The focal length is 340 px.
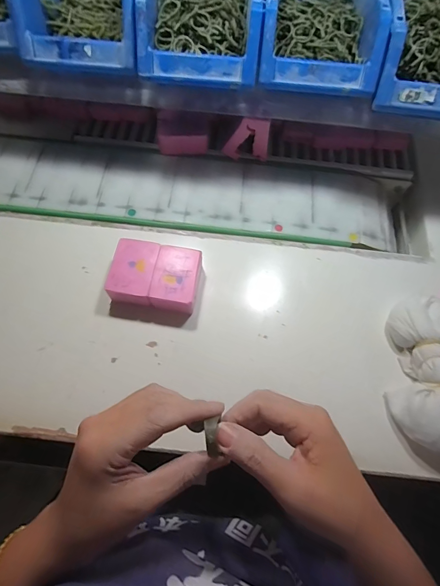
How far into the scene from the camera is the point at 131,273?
37.8 cm

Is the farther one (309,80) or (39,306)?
(39,306)

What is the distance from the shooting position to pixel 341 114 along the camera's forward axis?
0.391m

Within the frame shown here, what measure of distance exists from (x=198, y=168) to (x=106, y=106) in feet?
0.568

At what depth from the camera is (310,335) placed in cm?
39.8

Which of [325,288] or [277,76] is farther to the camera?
[325,288]

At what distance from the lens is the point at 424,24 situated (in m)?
0.354

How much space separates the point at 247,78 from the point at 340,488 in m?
0.377

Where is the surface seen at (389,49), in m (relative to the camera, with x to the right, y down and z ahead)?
(0.166, -0.239, 0.333)

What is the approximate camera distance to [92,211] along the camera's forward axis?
44.1 cm

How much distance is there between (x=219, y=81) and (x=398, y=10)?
18.5 cm

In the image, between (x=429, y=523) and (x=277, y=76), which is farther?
(x=429, y=523)

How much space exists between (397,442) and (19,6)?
58.5 cm

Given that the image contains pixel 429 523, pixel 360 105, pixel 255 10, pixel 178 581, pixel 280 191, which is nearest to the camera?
pixel 178 581

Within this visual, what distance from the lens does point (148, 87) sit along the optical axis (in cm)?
39.2

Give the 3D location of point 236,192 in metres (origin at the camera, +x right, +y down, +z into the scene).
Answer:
(0.022, -0.137, 0.463)

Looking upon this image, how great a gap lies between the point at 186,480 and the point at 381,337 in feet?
0.931

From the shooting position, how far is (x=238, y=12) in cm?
37.8

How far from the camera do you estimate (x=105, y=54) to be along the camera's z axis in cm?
35.5

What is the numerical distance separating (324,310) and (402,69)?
271 mm

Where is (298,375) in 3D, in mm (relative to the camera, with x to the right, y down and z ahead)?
(88, 92, 381)

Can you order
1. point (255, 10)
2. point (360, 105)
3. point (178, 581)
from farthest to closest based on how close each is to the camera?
point (360, 105) → point (255, 10) → point (178, 581)

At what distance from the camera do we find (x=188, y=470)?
219 millimetres
